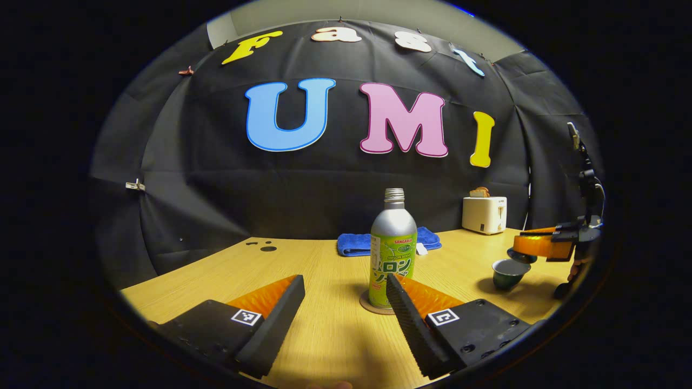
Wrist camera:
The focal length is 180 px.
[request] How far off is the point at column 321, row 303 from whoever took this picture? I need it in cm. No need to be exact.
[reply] 22 cm or so.
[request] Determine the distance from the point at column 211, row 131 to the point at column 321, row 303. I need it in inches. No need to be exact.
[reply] approx 27 in
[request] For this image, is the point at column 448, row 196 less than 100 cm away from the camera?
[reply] Yes.
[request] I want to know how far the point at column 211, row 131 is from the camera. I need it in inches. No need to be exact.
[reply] Looks like 17 in.
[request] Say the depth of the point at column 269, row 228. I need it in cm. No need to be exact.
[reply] Roughly 56 cm.
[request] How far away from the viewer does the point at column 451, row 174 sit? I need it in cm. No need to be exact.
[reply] That's 61 cm.
